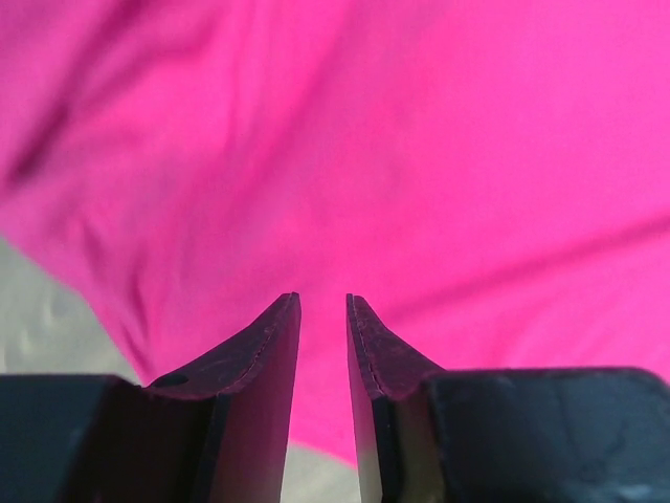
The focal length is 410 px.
If I'm looking through this camera, how far away is the spot at x=319, y=90 in cm? Digits only. Answer: 16.3
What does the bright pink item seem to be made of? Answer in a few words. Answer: Soft fabric
From where the camera stands, is the spot at x=365, y=134 or the spot at x=268, y=400 closer? Answer: spot at x=268, y=400
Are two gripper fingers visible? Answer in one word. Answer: Yes
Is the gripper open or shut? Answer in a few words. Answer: Slightly open
Identify whichever of the pink cloth at x=419, y=157 and the spot at x=540, y=347 lies farther from the camera. Answer: spot at x=540, y=347
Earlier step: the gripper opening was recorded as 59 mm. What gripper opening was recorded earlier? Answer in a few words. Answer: 59 mm
